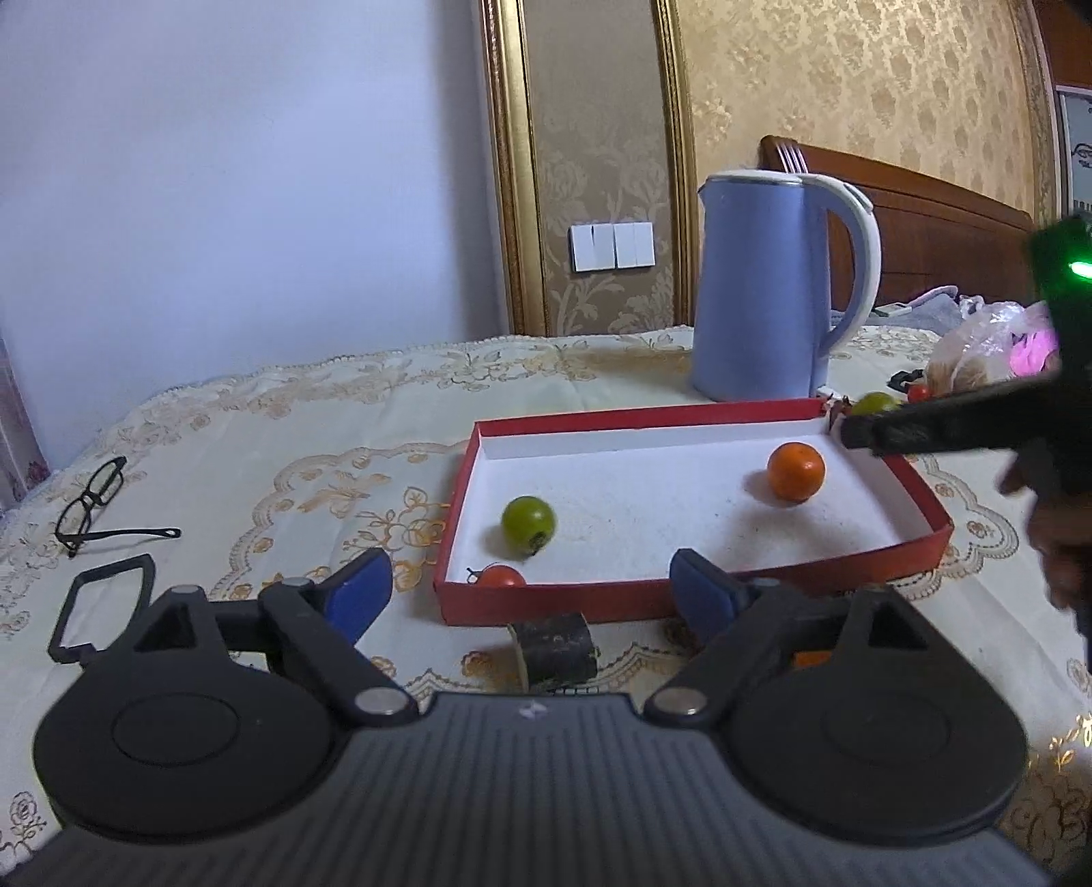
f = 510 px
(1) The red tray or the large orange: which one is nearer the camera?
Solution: large orange
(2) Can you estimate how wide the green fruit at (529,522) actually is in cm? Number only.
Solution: 3.3
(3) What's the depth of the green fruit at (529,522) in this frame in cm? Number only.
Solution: 29.7
